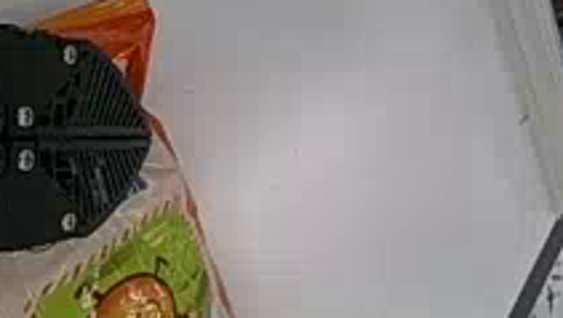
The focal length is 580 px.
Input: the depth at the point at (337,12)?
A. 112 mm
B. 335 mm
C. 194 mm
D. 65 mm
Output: B
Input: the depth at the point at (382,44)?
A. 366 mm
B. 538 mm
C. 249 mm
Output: A
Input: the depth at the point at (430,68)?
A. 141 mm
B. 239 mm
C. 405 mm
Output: C
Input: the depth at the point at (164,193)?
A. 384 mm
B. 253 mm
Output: B
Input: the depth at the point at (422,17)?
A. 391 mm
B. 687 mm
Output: A
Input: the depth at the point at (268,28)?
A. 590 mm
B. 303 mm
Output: B
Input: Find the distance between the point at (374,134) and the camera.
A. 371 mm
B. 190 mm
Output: A
